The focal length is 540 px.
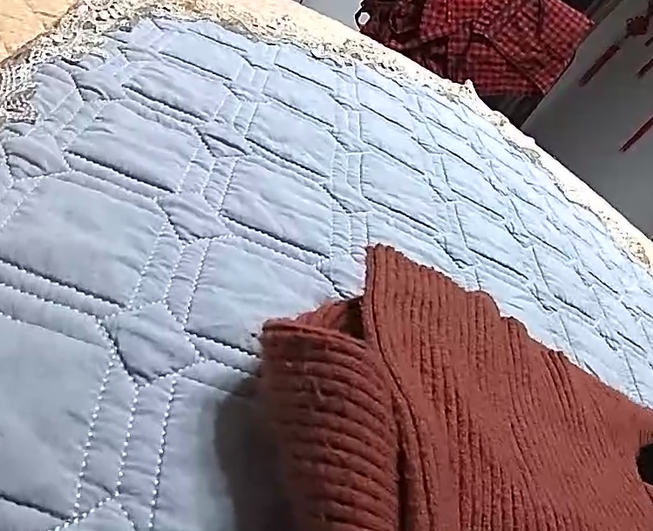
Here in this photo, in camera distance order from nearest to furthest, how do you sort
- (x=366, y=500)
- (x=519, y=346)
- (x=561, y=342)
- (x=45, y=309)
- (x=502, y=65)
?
(x=366, y=500), (x=45, y=309), (x=519, y=346), (x=561, y=342), (x=502, y=65)

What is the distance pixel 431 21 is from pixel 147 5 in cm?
80.5

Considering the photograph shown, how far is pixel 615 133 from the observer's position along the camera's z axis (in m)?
2.59

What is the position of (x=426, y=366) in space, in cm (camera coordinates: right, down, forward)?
(2.9, 2.9, 15.0)

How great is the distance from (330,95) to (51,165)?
20.7cm

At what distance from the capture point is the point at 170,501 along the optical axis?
0.10m

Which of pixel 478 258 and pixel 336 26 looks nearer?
pixel 478 258

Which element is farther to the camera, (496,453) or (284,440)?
(496,453)

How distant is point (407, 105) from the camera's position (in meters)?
0.40

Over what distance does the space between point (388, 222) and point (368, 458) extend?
154 millimetres

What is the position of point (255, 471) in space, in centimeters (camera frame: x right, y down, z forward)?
(-1.8, 4.8, 11.9)

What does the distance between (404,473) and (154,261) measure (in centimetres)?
9.5

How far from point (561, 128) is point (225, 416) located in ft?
10.93

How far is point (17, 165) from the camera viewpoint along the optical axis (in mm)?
153

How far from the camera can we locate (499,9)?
0.97 metres

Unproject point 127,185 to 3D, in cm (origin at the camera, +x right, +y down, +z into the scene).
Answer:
(-6.7, -3.0, 17.3)

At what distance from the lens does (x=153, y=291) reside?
0.14 meters

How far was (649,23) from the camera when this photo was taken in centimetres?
256.1

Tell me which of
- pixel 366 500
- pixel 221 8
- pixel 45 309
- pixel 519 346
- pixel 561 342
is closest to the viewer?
pixel 366 500

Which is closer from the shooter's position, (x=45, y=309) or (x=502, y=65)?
(x=45, y=309)

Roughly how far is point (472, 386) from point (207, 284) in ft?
0.28

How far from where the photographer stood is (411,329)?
0.524 feet

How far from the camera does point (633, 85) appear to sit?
2.56m
